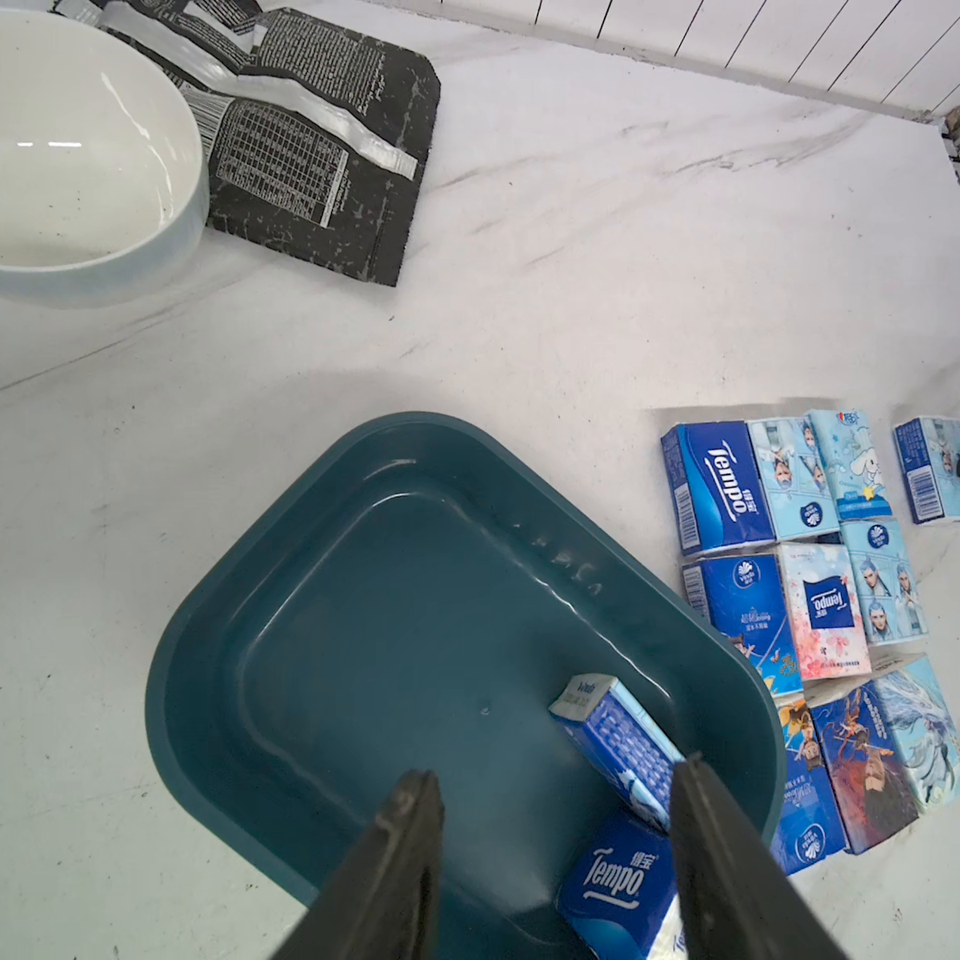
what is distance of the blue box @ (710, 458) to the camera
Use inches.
Around 13 inches.
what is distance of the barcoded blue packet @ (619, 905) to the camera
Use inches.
Around 8 inches.
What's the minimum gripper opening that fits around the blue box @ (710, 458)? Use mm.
About 53 millimeters.
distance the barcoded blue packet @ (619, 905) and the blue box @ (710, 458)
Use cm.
About 21 centimeters, straight-line.
